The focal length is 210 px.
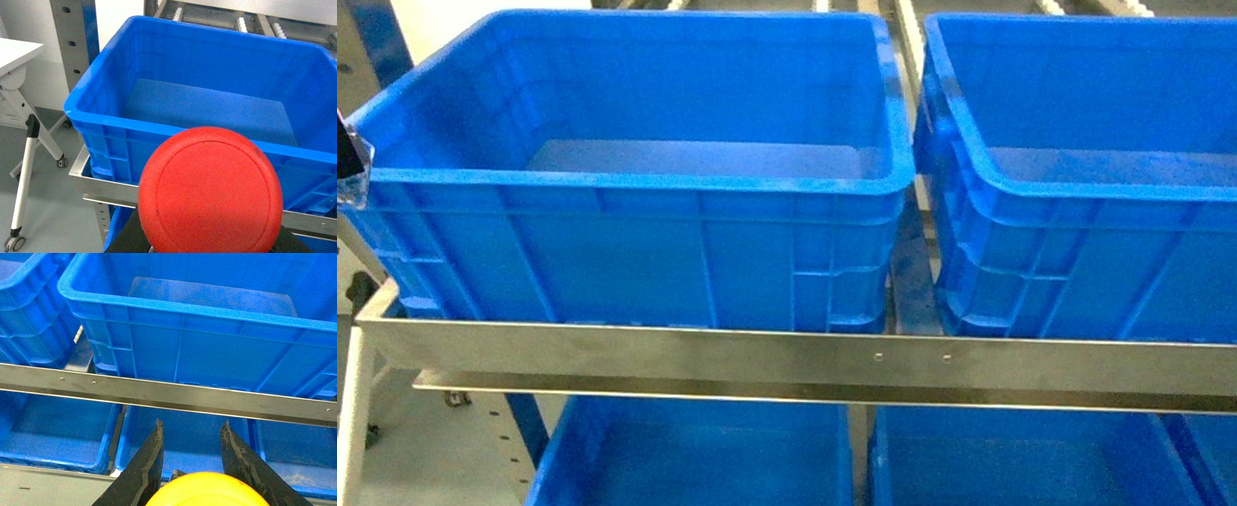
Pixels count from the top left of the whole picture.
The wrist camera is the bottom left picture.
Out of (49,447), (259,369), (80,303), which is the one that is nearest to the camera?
(80,303)

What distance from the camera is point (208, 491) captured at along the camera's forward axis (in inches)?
2.48

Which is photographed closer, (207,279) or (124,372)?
(124,372)

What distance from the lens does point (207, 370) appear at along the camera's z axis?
310 millimetres

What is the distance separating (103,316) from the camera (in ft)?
0.776

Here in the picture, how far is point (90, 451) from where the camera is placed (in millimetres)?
775

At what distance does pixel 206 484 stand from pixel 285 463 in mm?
893

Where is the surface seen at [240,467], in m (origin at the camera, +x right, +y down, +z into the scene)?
(0.025, 0.029, 0.075)

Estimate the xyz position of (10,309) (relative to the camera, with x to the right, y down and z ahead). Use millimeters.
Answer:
(-187, -88, 244)

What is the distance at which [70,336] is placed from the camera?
356 mm

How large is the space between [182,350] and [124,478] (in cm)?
22.3

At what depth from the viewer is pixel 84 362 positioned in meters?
0.344

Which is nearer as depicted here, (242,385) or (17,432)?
(242,385)

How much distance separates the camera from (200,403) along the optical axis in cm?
37.8

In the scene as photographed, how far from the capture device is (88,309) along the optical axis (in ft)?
0.764

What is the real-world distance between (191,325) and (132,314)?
66 millimetres

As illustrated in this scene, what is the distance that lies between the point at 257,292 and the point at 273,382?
300 millimetres

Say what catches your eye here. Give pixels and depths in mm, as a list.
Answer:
- metal rail (158,394): 367 mm
